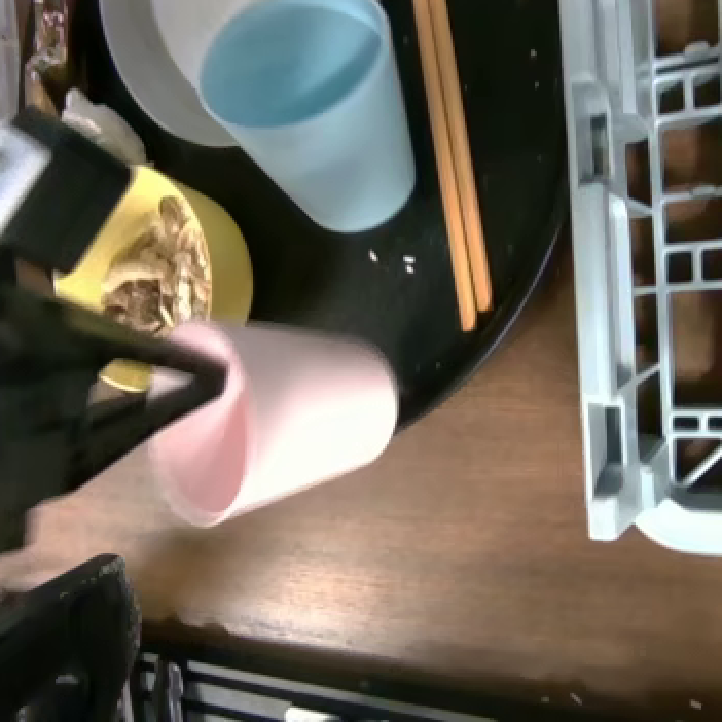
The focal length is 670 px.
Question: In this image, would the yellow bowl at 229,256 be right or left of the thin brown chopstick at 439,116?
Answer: left

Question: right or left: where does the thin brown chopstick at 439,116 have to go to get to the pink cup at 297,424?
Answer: left

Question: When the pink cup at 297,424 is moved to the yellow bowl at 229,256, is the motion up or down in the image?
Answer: up

